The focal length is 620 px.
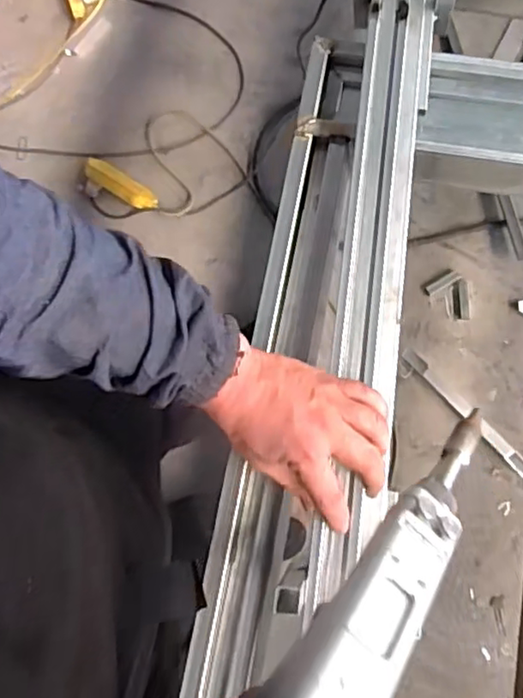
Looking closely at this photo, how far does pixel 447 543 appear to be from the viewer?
32.5 centimetres

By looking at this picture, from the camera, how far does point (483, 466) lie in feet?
4.222

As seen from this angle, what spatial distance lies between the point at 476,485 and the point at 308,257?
83.5 centimetres

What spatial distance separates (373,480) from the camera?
1.726 ft

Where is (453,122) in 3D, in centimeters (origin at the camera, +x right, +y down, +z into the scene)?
(21.3, -25.2, 62.4)

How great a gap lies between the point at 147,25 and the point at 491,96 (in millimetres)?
1171

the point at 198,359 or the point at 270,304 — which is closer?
the point at 198,359

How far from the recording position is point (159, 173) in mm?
1463

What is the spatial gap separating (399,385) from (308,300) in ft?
2.457

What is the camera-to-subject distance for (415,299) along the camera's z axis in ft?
4.444

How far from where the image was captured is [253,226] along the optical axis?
4.676ft

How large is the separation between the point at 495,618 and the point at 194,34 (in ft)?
4.769

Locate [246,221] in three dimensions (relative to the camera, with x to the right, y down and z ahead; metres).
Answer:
(-0.025, -0.312, 1.426)

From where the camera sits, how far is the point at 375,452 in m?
0.522

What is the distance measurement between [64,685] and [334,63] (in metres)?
0.595

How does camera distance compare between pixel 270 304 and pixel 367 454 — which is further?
pixel 270 304

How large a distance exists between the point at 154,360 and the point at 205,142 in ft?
3.642

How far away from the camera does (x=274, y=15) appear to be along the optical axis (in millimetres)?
1450

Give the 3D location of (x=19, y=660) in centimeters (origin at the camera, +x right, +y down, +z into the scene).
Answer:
(-9.1, 11.5, 28.7)

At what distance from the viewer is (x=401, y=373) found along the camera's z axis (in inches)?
52.35
